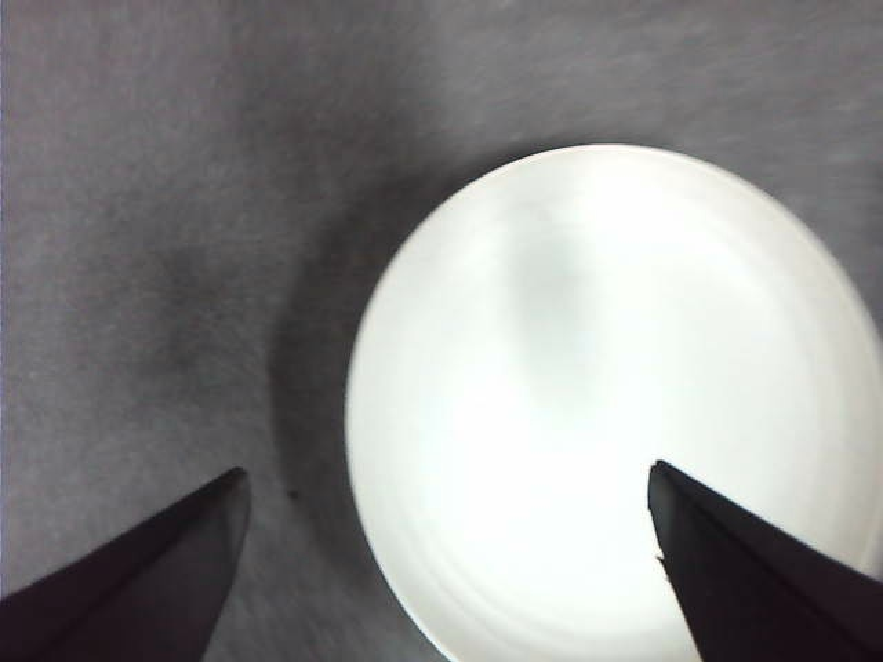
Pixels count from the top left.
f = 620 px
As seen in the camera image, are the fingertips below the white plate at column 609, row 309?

yes

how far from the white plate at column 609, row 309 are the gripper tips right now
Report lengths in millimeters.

149 mm

